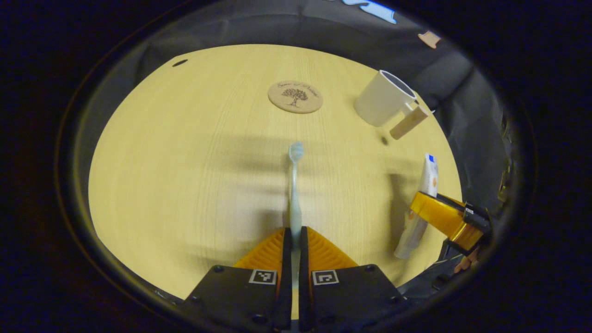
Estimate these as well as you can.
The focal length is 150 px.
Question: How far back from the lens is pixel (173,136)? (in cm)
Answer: about 16.5 centimetres

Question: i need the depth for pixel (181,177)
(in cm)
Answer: about 15.0 centimetres

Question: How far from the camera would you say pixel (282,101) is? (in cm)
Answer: about 22.1 centimetres

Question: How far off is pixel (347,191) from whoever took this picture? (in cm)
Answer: about 19.1 centimetres

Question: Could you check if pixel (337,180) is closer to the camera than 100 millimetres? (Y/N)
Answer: N

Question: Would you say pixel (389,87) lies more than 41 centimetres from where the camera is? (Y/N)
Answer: N

